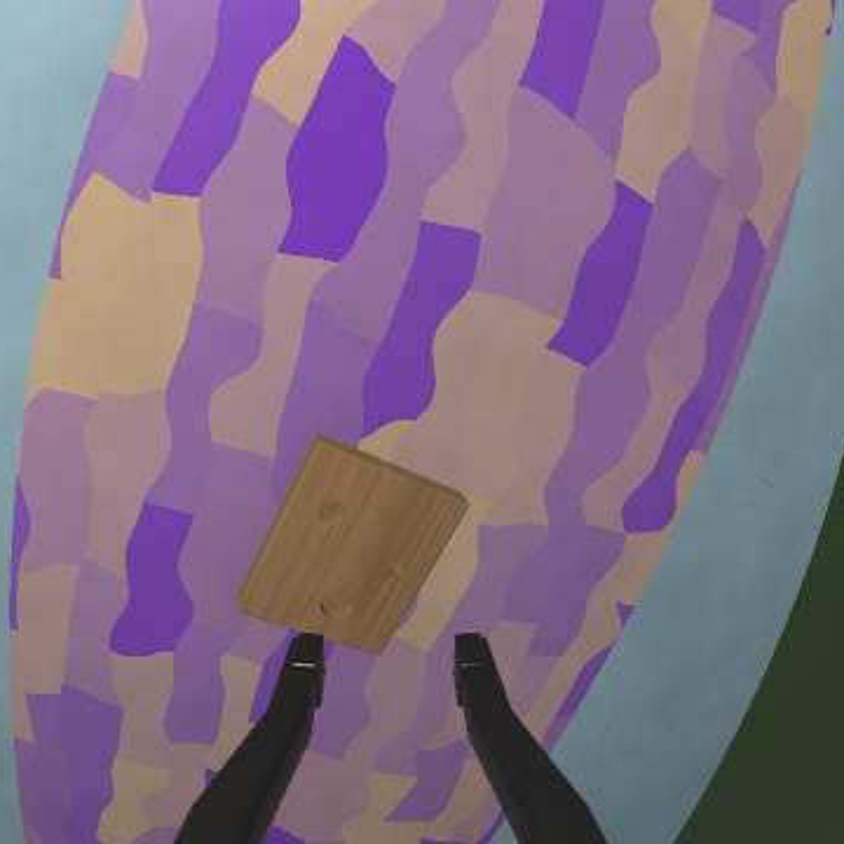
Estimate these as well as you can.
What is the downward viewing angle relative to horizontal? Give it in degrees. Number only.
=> 67
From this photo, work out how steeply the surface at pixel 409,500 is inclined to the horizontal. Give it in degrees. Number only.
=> 0
